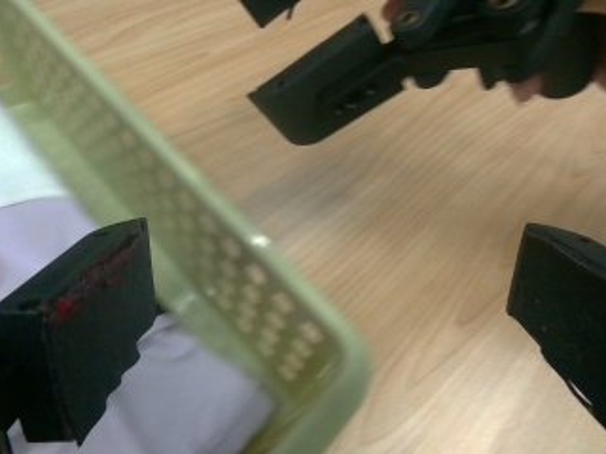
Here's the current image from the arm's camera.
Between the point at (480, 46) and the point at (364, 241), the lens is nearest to the point at (480, 46).
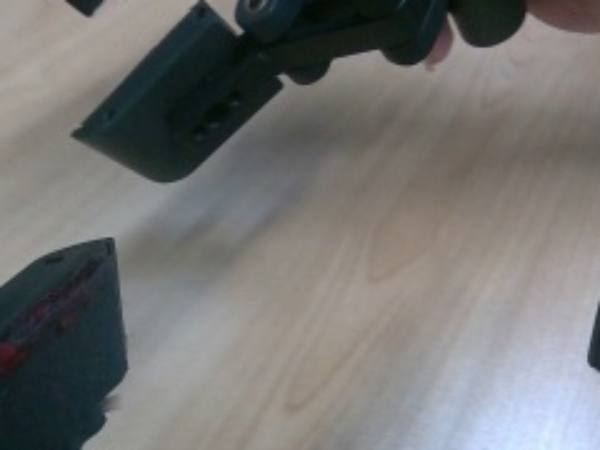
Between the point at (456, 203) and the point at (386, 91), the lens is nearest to the point at (456, 203).
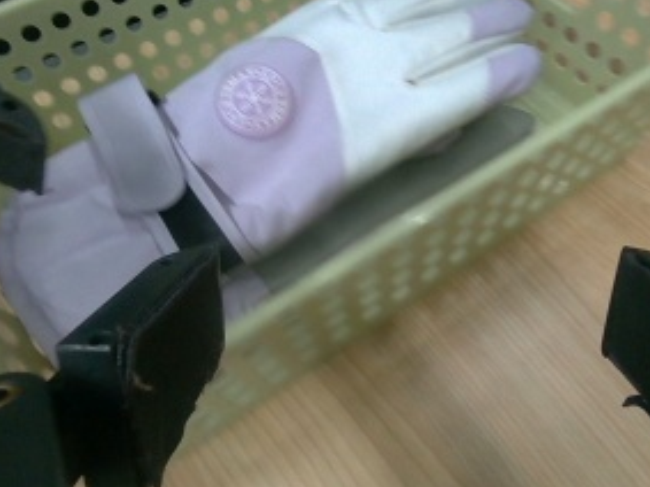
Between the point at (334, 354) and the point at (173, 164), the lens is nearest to the point at (173, 164).
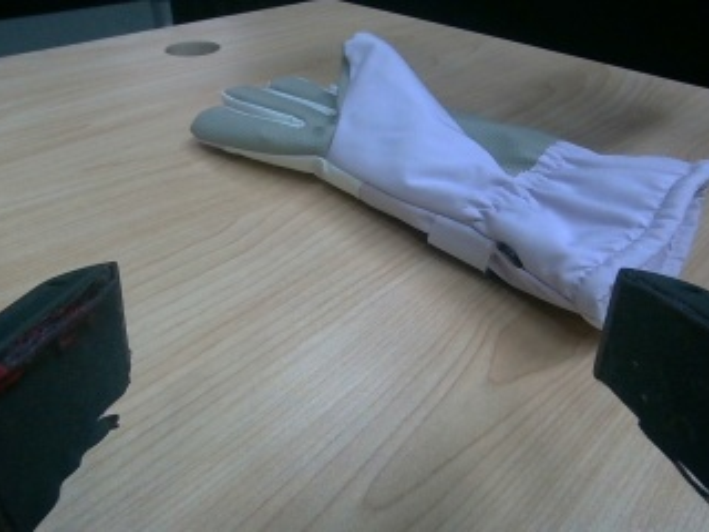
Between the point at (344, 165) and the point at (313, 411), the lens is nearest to the point at (313, 411).
